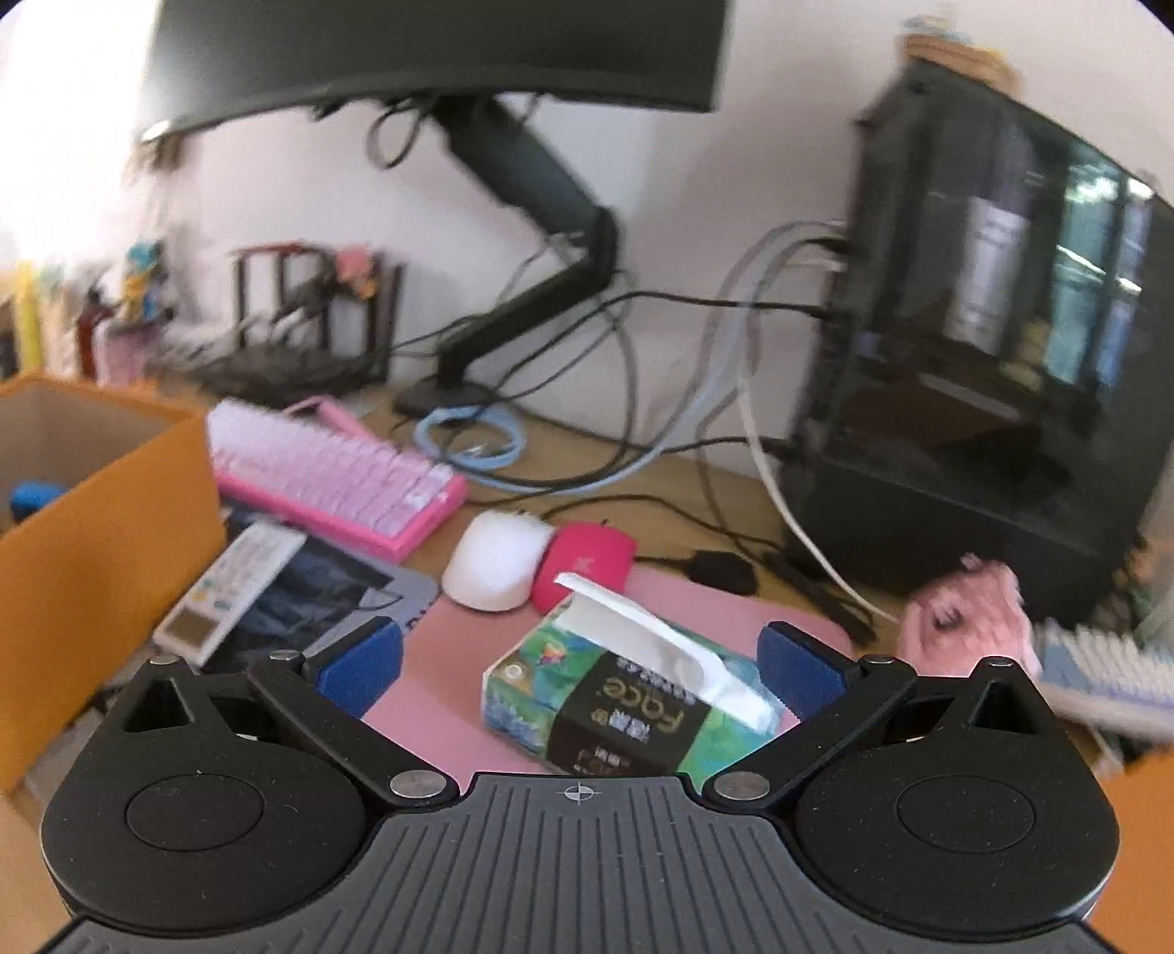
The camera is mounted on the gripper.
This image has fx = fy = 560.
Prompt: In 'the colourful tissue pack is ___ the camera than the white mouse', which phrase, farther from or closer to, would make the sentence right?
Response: Closer to.

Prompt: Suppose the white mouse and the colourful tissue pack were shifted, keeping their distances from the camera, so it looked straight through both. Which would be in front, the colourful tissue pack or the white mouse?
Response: The colourful tissue pack.

